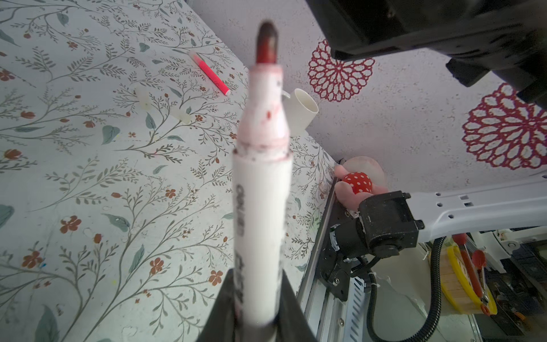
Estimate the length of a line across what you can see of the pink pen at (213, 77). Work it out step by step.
Actual span ≈ 13.9 cm
Edge pixels: (190, 52), (229, 94)
Apparent span = √((229 - 190)² + (94 - 52)²) = 57 px
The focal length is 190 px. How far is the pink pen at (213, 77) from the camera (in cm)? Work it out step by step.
Depth = focal length · actual span / apparent span = 190 · 13.9 / 57 = 46.3 cm
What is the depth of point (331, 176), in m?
0.54
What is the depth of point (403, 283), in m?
0.47
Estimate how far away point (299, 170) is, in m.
0.47
